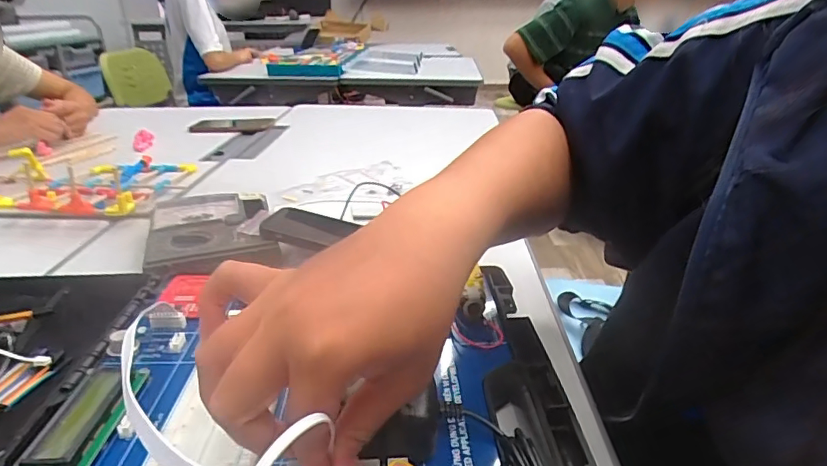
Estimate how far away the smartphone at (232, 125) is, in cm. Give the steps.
Opposite edges: (188, 127), (274, 125)
Actual span across the view ≈ 17.8 cm
Apparent span = √((274 - 188)² + (127 - 125)²) = 86 px
Focal length ≈ 510 px
Depth = focal length · actual span / apparent span = 510 · 17.8 / 86 = 105.6 cm
